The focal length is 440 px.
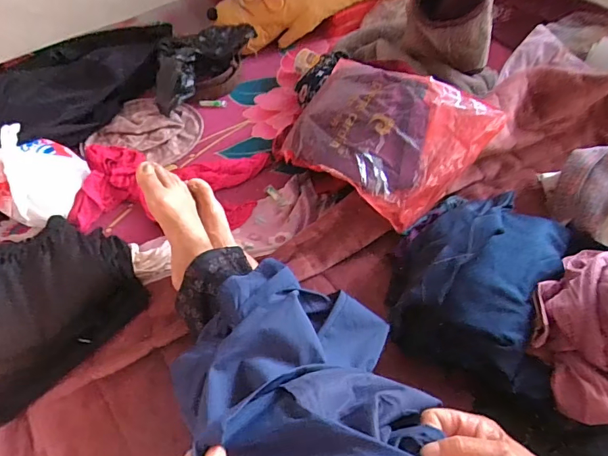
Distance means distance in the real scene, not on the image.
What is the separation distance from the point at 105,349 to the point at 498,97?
85.4 centimetres

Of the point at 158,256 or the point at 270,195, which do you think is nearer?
the point at 158,256

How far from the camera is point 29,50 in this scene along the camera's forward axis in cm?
123.4

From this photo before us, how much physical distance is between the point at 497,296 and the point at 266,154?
1.992 ft

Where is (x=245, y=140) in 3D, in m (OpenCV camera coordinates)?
(-0.143, -0.212, 1.061)

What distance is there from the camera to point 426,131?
0.802 meters

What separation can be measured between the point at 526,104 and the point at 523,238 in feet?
1.278

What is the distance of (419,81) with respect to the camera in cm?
84.6

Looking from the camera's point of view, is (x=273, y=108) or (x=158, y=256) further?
(x=273, y=108)

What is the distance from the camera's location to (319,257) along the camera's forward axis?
2.557 ft

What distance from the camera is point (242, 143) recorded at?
3.461ft

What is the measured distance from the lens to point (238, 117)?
1120mm

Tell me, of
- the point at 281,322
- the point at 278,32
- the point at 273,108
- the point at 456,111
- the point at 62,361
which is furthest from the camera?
the point at 278,32

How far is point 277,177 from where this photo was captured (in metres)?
0.955

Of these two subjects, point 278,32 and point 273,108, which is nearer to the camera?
point 273,108

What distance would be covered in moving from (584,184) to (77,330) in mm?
875

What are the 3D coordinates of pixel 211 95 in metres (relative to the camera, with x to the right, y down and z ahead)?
(-0.244, -0.351, 1.155)

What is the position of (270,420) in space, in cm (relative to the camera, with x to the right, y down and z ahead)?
(-2.9, 16.7, 37.8)

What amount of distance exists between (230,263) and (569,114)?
0.777m

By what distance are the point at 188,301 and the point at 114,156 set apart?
19.79 inches

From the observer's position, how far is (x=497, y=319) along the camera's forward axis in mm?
588

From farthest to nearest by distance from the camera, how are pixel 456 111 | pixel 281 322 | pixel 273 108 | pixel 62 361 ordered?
pixel 273 108 → pixel 456 111 → pixel 62 361 → pixel 281 322

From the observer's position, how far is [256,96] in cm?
116.2
